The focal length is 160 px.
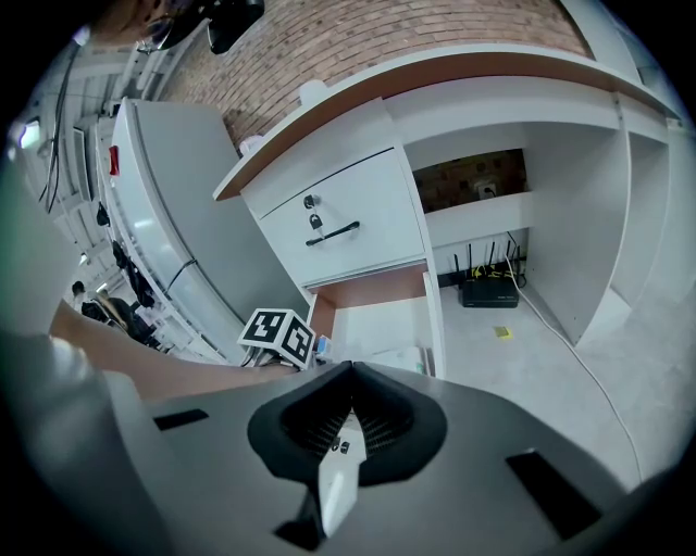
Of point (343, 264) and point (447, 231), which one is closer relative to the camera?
point (343, 264)

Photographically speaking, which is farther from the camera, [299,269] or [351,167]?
[299,269]

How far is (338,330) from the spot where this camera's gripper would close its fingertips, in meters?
0.393

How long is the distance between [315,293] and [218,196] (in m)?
0.342

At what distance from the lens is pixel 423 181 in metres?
0.676

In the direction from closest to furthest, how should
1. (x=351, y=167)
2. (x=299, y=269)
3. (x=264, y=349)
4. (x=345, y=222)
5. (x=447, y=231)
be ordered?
(x=264, y=349) → (x=351, y=167) → (x=345, y=222) → (x=299, y=269) → (x=447, y=231)

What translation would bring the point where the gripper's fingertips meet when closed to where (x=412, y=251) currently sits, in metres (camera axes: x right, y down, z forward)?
(0.120, -0.102, 0.180)

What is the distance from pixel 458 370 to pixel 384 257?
58.0 centimetres

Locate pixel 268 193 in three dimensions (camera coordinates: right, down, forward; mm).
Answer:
(-173, -178, 302)

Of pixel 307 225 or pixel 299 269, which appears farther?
pixel 299 269

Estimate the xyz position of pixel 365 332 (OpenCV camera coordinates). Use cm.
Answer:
(4.2, 14.9, 43.5)

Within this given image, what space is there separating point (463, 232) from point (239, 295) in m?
1.048

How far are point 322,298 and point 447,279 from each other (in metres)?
0.750

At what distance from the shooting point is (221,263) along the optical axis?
60.6cm

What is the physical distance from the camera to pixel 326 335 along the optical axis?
0.468m

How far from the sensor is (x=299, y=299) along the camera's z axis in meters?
1.043

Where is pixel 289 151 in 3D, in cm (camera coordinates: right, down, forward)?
(-10.9, -22.9, 24.2)

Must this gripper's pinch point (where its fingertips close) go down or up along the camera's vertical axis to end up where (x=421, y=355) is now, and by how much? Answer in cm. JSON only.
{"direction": "down", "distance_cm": 11.0}

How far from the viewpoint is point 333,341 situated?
0.472 m

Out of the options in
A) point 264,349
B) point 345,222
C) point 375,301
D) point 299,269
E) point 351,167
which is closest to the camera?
point 264,349

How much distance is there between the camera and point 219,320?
23.96 inches

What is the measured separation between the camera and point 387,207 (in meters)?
0.258

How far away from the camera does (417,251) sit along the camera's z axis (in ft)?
0.934

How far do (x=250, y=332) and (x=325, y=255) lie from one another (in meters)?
0.207

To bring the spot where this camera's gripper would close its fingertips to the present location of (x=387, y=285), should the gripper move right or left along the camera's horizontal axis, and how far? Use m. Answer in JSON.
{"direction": "right", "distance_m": 0.095}

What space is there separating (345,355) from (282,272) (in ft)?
2.305

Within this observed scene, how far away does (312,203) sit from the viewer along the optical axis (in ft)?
0.883
